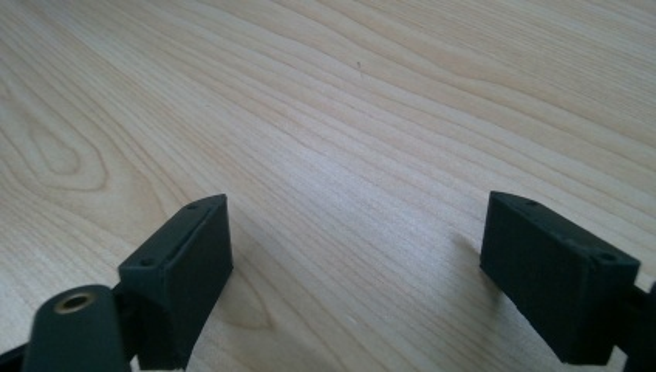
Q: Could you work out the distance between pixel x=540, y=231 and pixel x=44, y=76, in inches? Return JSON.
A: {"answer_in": 7.6}
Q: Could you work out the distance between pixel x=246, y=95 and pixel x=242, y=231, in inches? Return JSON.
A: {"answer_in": 2.4}
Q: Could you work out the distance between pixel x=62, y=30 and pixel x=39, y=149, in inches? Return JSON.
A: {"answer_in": 2.9}
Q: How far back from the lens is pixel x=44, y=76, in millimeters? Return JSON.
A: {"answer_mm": 145}
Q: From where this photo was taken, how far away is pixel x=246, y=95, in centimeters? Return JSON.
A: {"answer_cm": 13.9}
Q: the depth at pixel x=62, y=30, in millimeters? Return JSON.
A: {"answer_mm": 161}
